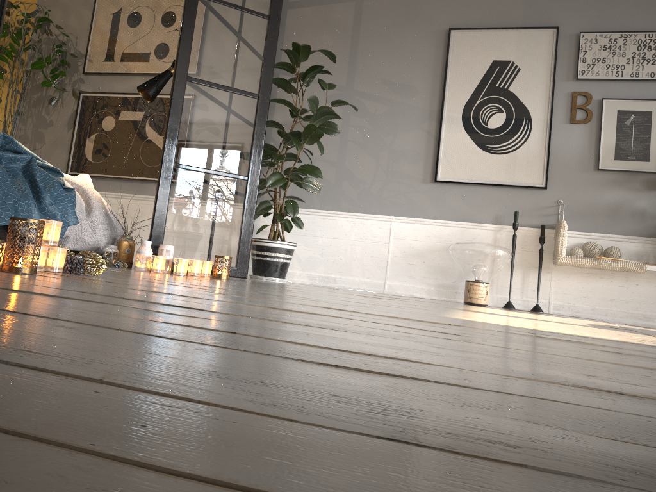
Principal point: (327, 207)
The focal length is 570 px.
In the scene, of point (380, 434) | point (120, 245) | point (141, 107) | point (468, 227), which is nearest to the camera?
point (380, 434)

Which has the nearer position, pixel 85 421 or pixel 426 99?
pixel 85 421

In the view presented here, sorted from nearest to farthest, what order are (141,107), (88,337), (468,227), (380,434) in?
1. (380,434)
2. (88,337)
3. (468,227)
4. (141,107)

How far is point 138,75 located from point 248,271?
216cm

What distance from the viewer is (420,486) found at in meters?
0.37

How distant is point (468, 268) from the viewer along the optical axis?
3854 mm

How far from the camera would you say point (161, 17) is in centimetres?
527

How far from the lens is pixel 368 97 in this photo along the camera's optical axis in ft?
15.1

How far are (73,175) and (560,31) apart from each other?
4.38 meters

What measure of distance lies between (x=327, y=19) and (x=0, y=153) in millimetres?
2803

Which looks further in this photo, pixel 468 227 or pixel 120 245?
pixel 468 227

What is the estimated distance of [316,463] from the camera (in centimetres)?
39

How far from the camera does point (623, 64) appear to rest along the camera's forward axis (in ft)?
13.4

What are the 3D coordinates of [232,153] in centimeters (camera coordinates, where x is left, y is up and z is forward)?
(62, 35, 367)

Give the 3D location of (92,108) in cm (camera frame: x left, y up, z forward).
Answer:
(222, 93, 535)

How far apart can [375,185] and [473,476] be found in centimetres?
412

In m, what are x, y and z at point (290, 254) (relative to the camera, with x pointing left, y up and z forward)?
(0.27, -0.34, 4.12)

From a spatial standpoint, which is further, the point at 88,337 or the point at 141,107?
the point at 141,107

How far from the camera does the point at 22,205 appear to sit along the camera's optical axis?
2.91 metres

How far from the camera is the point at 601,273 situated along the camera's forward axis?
156 inches

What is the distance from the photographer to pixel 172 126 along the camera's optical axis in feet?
11.4

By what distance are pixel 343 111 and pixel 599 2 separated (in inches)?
81.7

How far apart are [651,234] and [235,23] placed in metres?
3.16
